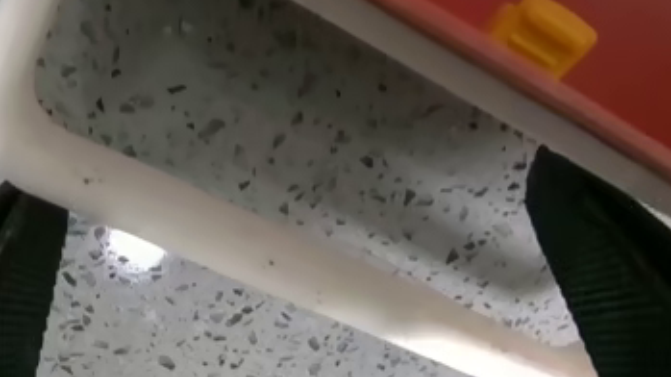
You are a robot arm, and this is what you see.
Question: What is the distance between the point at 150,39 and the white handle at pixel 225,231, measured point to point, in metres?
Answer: Roughly 0.044 meters

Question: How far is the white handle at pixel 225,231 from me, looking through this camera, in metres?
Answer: Roughly 0.109 meters

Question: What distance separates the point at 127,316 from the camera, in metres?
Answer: Roughly 0.146 meters

